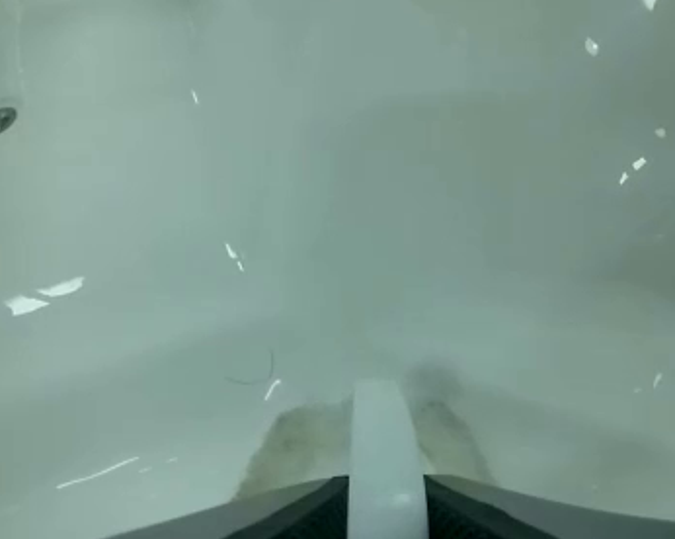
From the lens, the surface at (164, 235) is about thirty-two centimetres away.
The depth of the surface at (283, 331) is thirty centimetres.
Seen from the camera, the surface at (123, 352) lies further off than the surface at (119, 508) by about eight centimetres.
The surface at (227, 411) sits twenty-five centimetres from the camera.
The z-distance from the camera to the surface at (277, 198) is thirty-two centimetres.
